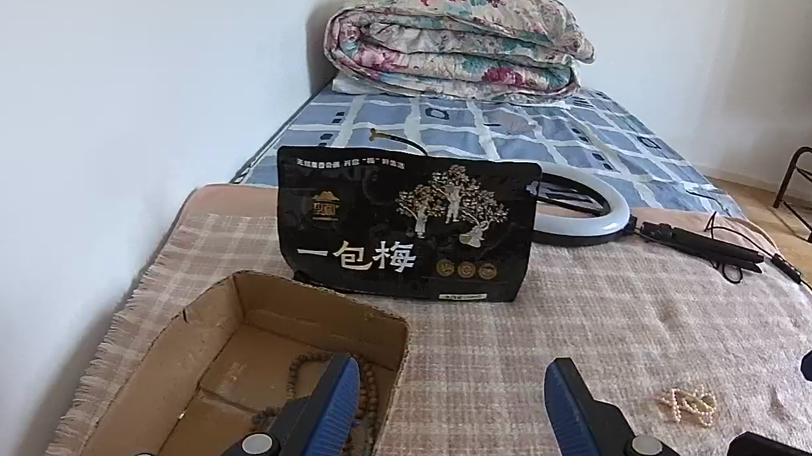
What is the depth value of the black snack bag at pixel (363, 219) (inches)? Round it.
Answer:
14 inches.
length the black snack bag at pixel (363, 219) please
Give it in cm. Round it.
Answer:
23 centimeters.
